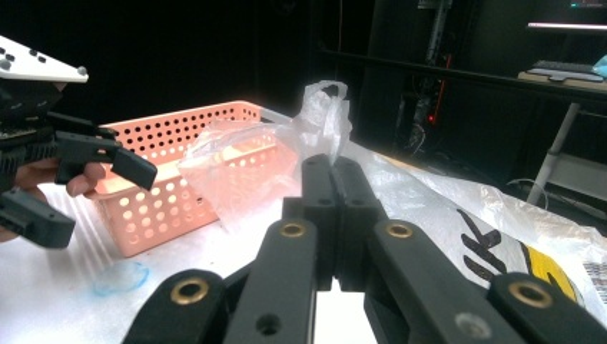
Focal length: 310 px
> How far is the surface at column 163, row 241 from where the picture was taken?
34.6 centimetres.
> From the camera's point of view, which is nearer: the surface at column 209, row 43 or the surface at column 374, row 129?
The surface at column 209, row 43.
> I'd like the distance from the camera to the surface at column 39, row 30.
82.9 centimetres.
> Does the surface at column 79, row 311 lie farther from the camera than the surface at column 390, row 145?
No.
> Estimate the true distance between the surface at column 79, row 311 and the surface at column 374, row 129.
153.6 centimetres.
